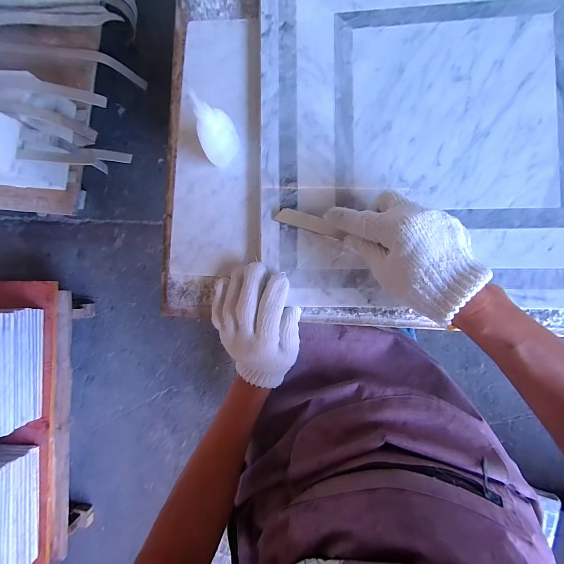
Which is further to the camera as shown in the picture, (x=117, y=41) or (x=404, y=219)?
(x=117, y=41)

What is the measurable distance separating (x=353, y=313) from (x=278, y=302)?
9.1 cm

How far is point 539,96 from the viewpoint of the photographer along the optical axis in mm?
287

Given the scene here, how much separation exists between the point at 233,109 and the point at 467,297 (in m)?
0.310

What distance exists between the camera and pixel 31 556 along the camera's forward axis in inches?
39.44

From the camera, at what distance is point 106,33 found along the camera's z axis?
1060mm

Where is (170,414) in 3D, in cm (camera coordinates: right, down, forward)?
(-45.2, 53.6, 114.9)

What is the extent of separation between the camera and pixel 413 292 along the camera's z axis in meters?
0.231

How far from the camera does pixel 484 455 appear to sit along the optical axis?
1.069 feet

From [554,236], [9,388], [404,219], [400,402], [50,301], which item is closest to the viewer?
[404,219]

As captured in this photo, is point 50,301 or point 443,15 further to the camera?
point 50,301

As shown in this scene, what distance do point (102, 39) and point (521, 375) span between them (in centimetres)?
154.6

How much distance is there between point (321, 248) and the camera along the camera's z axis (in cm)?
30.1

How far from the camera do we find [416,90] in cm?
29.9

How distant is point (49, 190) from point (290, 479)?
121.6 centimetres

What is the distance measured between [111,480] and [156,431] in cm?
29.1

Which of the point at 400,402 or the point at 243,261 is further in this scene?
the point at 400,402

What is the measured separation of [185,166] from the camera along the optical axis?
33.3 cm

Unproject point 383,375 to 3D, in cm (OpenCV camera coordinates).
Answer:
(16.9, 15.5, 47.0)

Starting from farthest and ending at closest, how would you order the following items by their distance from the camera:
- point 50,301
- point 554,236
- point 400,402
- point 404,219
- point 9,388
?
point 50,301 → point 9,388 → point 400,402 → point 554,236 → point 404,219

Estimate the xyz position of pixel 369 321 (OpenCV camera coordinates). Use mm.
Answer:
(100, 46, 323)

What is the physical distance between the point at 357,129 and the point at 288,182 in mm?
92

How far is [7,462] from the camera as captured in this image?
3.173 ft
